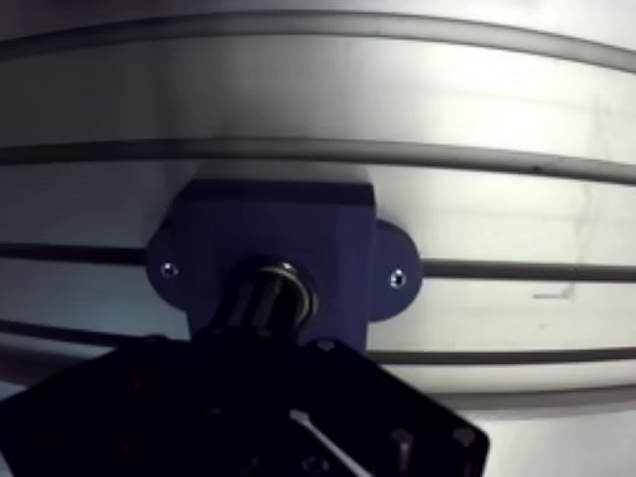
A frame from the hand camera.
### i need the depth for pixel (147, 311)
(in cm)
Approx. 22.5 cm

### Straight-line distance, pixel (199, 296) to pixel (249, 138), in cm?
Approx. 6.5 cm

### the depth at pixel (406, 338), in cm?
Approx. 22.3 cm

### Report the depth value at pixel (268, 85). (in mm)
Approx. 178 mm

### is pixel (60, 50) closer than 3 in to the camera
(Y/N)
N

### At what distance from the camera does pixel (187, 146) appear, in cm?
Approx. 19.4 cm

